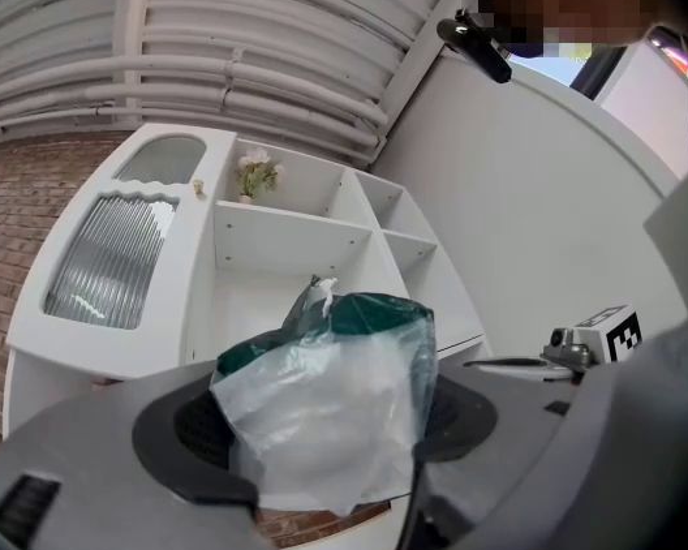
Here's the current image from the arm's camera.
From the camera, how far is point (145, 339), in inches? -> About 6.5 inches from the camera.
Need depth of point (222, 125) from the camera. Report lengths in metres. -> It's roughly 0.870 metres from the lens.
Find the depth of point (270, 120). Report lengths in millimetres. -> I'd estimate 936 millimetres.
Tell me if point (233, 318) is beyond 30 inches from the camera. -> No.
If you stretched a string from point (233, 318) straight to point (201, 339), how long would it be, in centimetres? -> The distance is about 16.2 centimetres.
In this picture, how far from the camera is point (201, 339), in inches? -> 12.0 inches or so.
